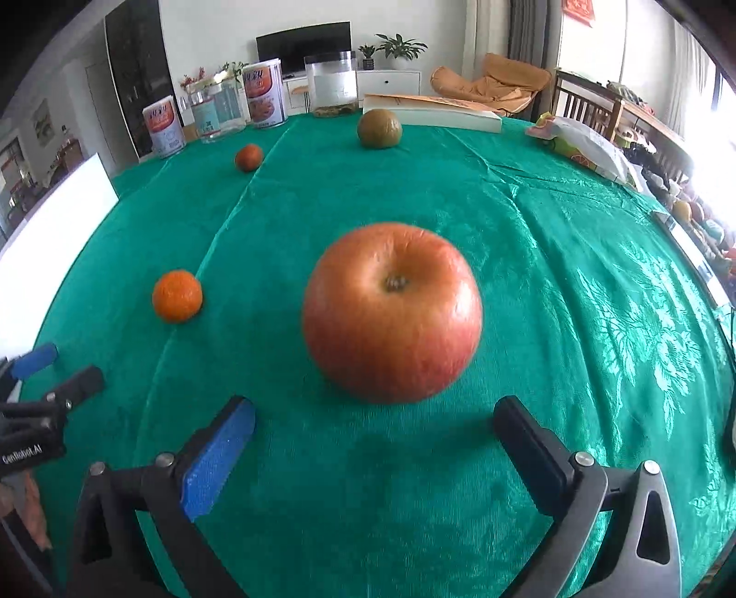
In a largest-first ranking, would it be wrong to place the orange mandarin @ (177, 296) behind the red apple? No.
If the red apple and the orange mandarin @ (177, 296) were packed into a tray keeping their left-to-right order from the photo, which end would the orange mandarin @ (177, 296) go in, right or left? Left.
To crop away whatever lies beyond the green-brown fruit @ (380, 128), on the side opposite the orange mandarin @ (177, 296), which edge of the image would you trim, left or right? Right.
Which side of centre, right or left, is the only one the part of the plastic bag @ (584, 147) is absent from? Left.
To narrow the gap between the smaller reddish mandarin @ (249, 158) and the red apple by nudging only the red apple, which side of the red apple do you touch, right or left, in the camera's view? Right.
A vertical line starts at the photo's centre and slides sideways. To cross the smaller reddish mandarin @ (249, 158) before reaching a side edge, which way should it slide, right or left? Left.
